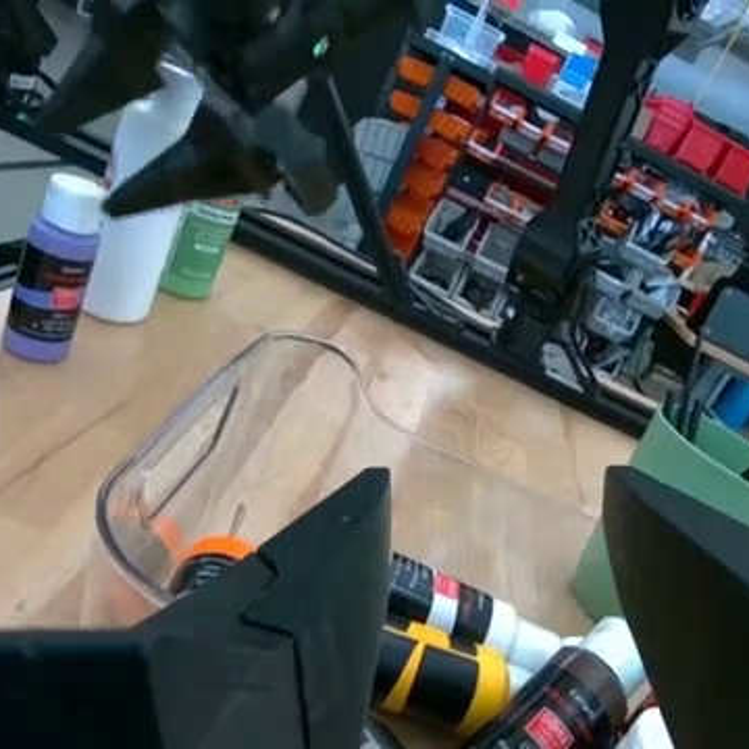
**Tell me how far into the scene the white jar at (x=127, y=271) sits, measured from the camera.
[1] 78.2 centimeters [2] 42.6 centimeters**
[2] 42.6 centimeters

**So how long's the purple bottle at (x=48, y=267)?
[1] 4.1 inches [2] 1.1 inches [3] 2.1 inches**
[1] 4.1 inches

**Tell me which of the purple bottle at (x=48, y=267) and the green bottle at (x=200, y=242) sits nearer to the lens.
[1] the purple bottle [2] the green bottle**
[1] the purple bottle

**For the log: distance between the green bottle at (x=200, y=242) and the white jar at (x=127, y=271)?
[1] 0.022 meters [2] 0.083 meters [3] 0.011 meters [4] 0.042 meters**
[2] 0.083 meters

